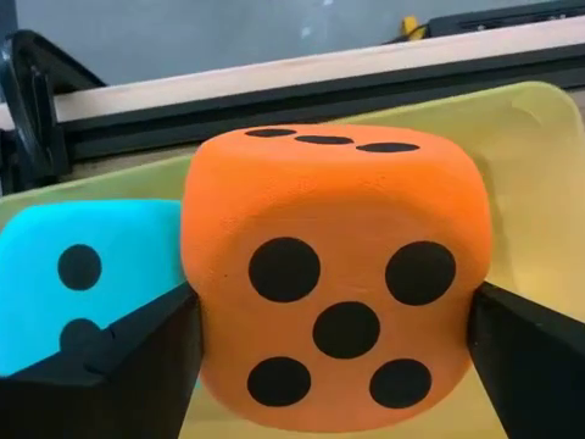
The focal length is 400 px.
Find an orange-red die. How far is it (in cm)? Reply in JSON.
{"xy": [336, 238], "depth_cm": 8.9}
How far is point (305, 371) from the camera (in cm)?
9.7
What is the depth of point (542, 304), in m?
0.215
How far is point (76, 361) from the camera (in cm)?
6.2
